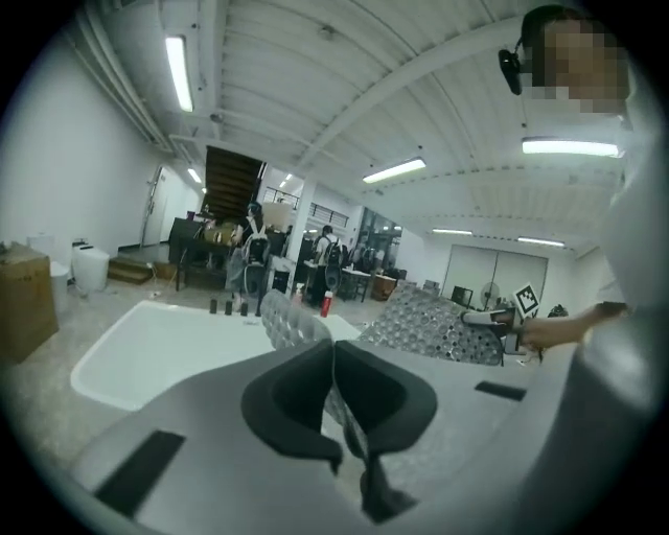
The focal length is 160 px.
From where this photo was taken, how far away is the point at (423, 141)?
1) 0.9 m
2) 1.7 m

2

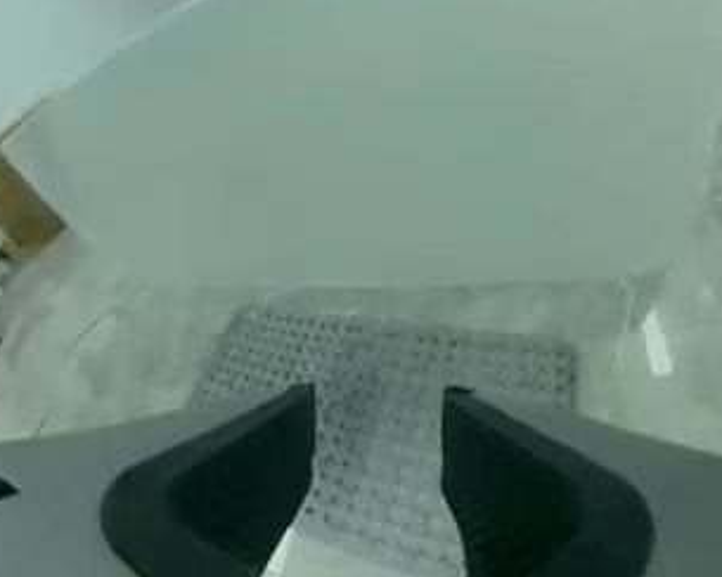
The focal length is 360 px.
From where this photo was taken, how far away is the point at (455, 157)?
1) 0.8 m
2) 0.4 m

2

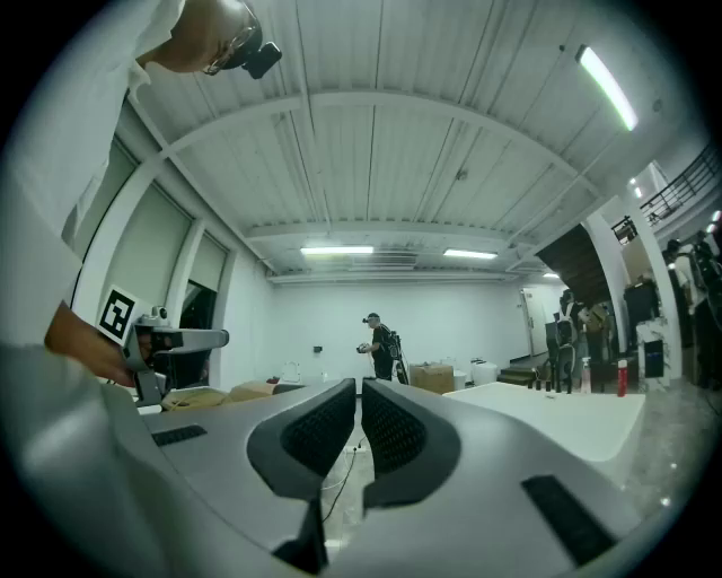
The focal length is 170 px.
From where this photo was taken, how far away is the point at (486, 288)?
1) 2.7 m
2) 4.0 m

2

